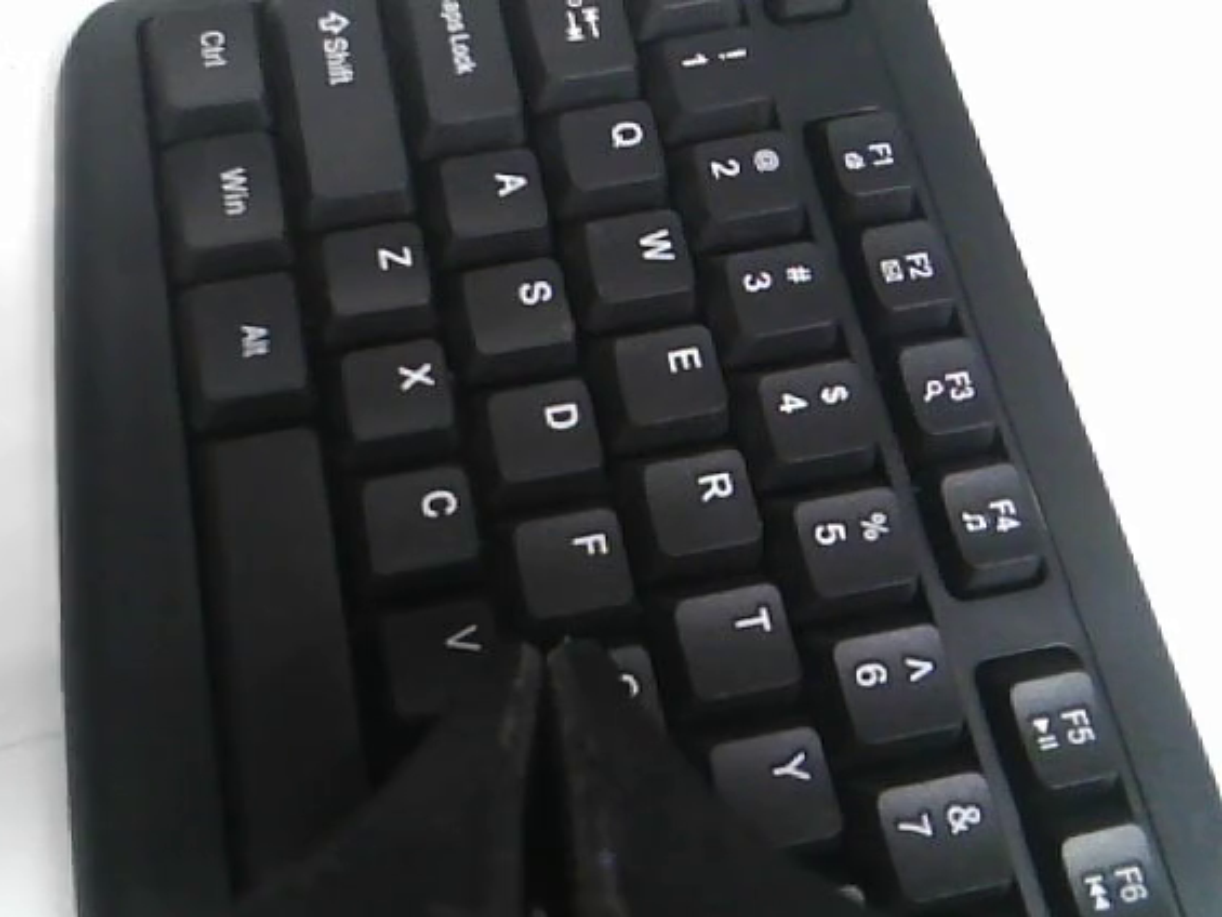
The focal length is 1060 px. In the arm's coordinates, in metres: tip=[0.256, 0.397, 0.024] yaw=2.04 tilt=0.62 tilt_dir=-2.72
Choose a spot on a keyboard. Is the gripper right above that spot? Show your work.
Keyboard: at (494, 323)
Where the gripper would land: (533, 775)
Offset right in the picture ≈ -0.007 m
Offset up in the picture ≈ 0.062 m
Picture right, in the arm's axes = (cos(yaw), sin(yaw)) = (cos(2.04), sin(2.04)) = (-0.452, 0.892)
Picture up, in the arm's axes = (-sin(yaw), cos(yaw)) = (-0.892, -0.452)
Move = offset right · picture right + offset up · picture up = -0.007 · (-0.452, 0.892) + 0.062 · (-0.892, -0.452) = (-0.052, -0.034) m
Goal = tip + move = (0.256, 0.397) + (-0.052, -0.034) = (0.204, 0.363) m
Distance to move = √((-0.052)² + (-0.034)²) = 0.062 m
Lined up (within 0.02 m)? 0.062 ≥ 0.02, so no
